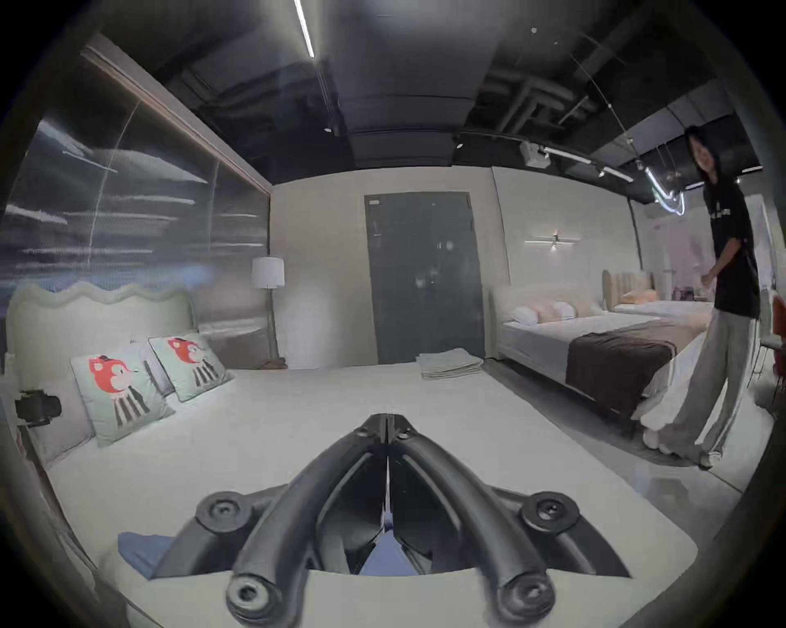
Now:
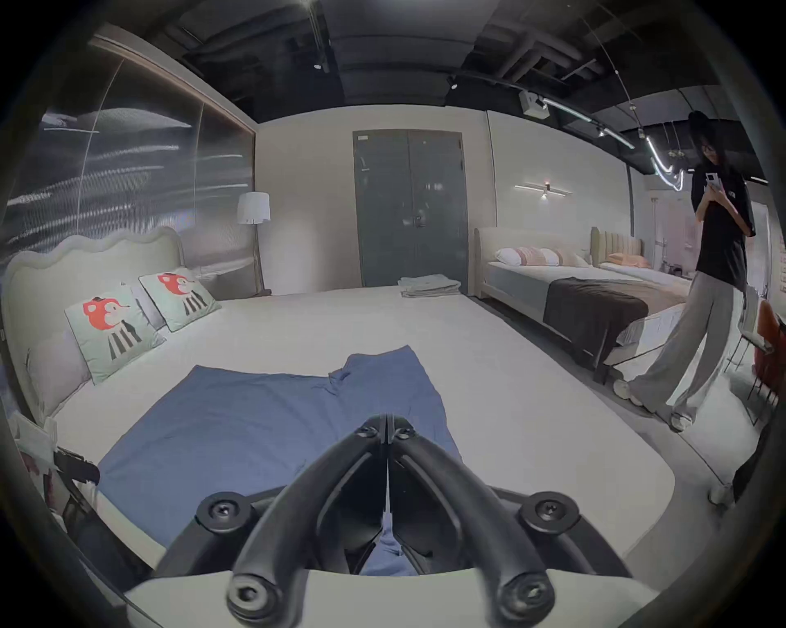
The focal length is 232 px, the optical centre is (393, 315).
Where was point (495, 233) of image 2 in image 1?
[509, 292]
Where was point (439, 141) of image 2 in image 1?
[449, 202]
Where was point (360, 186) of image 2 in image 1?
[374, 251]
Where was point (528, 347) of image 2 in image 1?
[559, 439]
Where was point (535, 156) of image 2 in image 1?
[541, 207]
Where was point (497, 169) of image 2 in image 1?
[506, 226]
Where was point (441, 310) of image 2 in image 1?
[465, 397]
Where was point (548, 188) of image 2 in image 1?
[556, 238]
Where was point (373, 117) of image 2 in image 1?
[384, 180]
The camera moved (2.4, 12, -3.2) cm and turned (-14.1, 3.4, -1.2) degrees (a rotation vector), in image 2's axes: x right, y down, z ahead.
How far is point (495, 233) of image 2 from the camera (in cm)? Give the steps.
Match in image 1: (509, 292)
Lens distortion: too large to triangulate
Depth by eye ≈ 270.8 cm
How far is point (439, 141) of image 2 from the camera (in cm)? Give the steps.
Match in image 1: (449, 202)
Lens distortion: too large to triangulate
Depth by eye ≈ 247.9 cm
